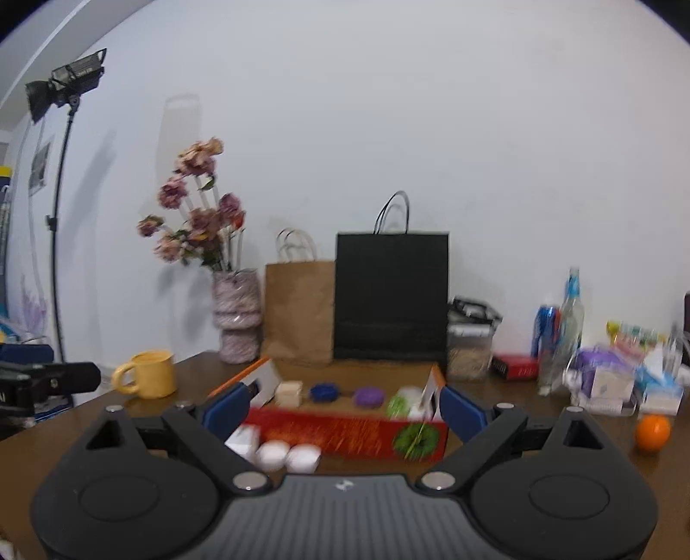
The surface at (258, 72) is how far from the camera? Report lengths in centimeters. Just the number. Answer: 79.6
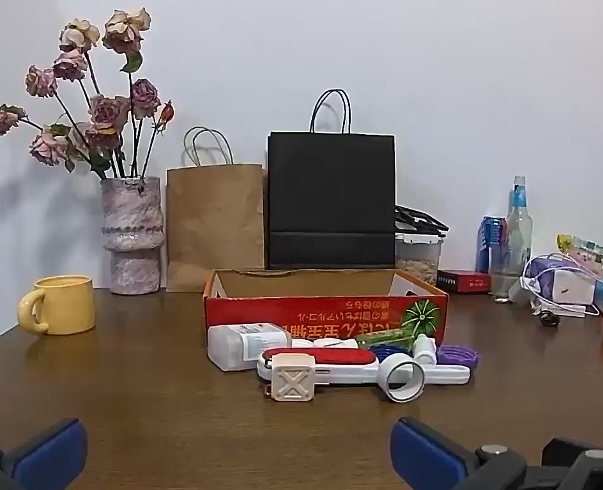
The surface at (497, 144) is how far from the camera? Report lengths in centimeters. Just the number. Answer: 107.2
